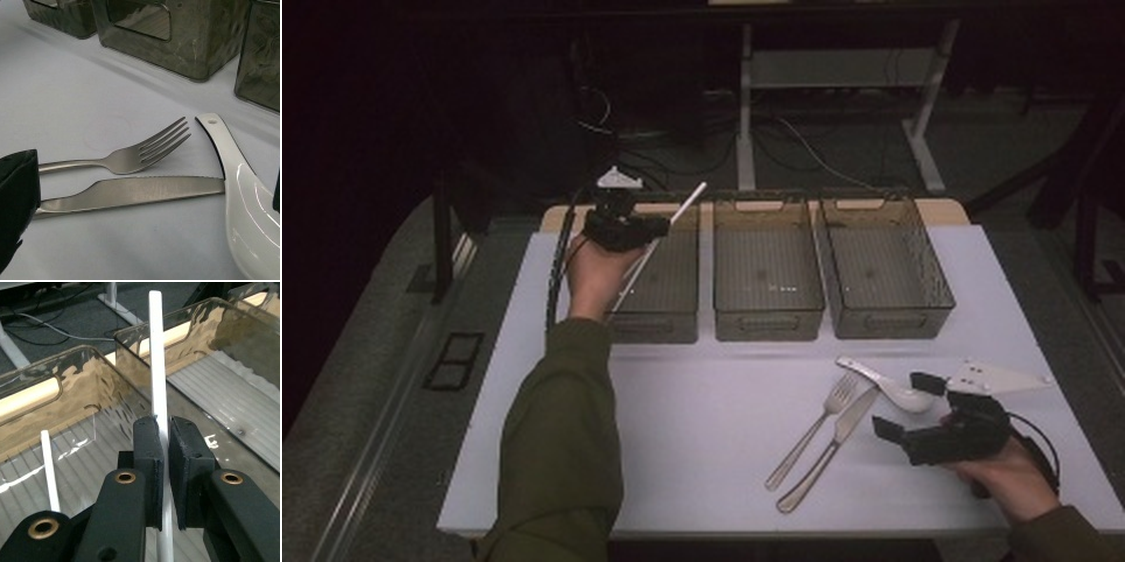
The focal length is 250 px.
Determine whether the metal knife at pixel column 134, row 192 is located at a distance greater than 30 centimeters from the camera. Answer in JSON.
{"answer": false}

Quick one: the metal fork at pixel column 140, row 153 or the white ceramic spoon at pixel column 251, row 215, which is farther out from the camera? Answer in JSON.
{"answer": "metal fork"}

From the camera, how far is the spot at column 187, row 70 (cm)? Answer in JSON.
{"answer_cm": 22.7}

